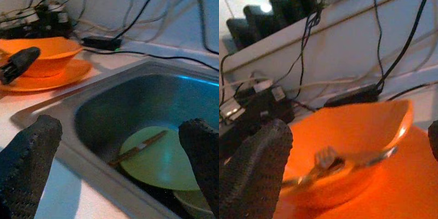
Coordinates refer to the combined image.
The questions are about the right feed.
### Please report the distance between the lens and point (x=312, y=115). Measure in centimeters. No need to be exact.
33 cm

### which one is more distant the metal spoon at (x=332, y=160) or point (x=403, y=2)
Point (x=403, y=2)

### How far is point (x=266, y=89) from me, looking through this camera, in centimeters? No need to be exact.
59 cm

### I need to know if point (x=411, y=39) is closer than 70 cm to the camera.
Yes

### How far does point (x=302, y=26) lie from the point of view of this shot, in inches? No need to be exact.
22 in

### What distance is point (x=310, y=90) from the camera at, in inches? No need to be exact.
24 in

